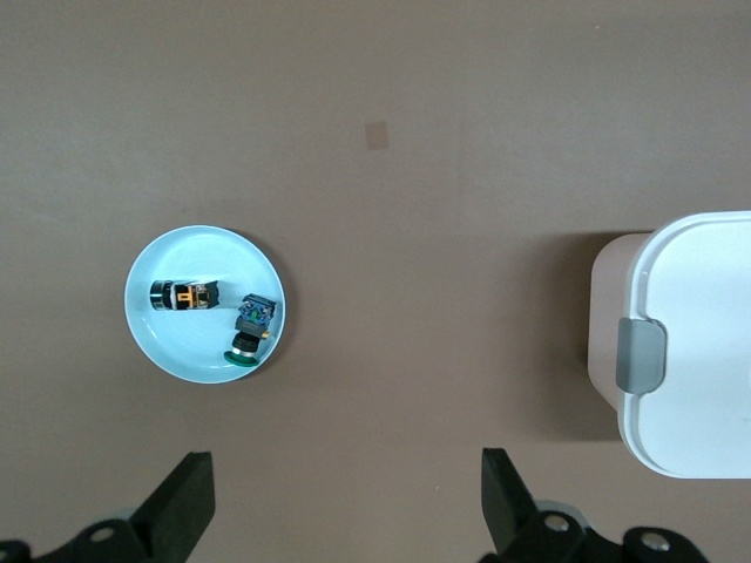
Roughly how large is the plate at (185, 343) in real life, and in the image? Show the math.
Actual size ≈ 18.5 cm
Edges: (124, 304), (284, 304)
Size in the image = 284 - 124 = 160 px
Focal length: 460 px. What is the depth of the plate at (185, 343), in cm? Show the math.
Distance from the camera = focal length × actual size / size in the image = 460 × 18.5 / 160 = 53.2 cm
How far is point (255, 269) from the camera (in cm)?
53.0
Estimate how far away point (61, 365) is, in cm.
55.5
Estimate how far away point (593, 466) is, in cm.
56.2
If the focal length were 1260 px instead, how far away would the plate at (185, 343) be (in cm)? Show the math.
Distance from the camera = focal length × actual size / size in the image = 1260 × 18.5 / 160 = 145.7 cm
